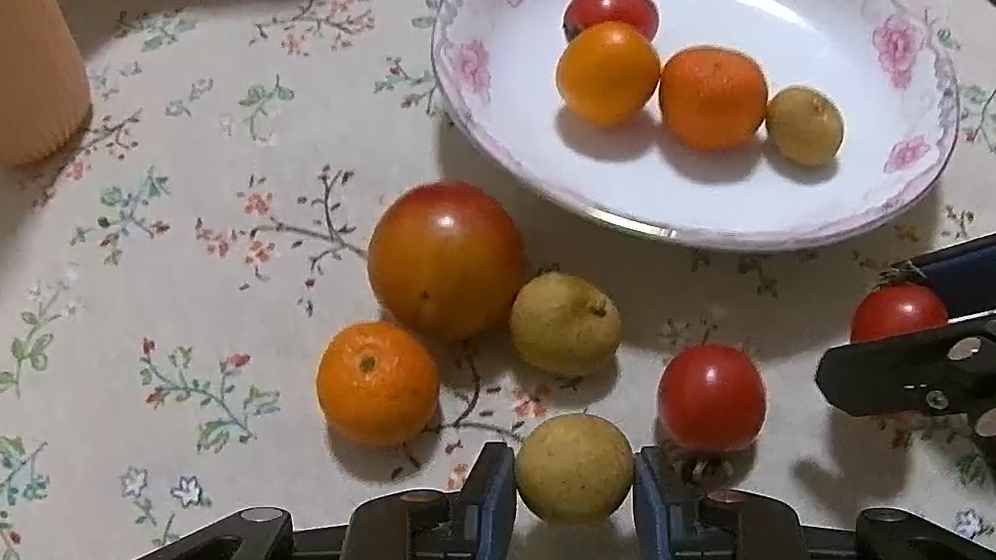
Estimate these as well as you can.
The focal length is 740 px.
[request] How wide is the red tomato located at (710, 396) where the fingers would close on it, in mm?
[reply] 28 mm.
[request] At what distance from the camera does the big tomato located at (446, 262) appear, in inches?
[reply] 7.4 in.
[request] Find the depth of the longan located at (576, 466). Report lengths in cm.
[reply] 15.2 cm.
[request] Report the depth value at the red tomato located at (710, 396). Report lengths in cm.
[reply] 17.9 cm.
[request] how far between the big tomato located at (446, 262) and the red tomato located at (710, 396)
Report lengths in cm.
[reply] 7.5 cm.
